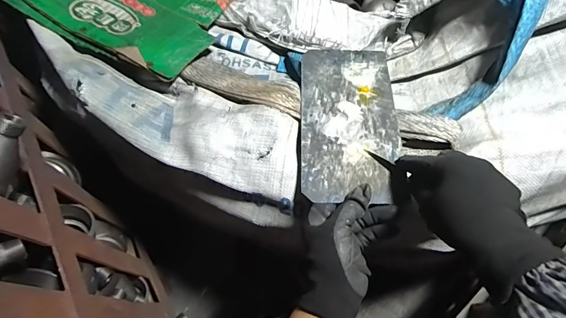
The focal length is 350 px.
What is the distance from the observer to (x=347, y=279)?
32.4cm

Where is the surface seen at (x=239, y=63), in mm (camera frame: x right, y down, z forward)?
(-69, -151, 554)

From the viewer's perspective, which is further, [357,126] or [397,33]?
[397,33]

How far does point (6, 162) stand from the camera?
349 millimetres

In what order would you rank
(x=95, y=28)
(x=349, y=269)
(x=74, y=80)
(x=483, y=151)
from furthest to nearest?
(x=95, y=28), (x=74, y=80), (x=483, y=151), (x=349, y=269)

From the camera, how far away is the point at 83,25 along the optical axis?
48.7 cm

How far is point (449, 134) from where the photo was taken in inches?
16.35

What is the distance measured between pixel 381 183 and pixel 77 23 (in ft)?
1.501

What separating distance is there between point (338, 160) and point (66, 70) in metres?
0.356

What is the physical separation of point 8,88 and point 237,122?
1.053ft

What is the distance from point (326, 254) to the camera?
1.090 ft

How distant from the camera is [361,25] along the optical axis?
58.1cm

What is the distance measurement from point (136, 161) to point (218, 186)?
0.446 feet

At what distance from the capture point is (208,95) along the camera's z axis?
1.570 feet

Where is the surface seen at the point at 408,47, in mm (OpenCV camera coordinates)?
(192, -171, 539)

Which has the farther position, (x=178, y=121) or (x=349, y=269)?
(x=178, y=121)

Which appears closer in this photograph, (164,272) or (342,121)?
(342,121)

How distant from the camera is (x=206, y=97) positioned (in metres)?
0.476

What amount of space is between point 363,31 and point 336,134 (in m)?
0.242

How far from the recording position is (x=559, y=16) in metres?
0.405

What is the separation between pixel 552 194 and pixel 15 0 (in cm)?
71.4

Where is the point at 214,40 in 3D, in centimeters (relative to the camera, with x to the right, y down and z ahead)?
(-10.5, -18.1, 53.8)

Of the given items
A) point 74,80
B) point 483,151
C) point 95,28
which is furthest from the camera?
point 95,28
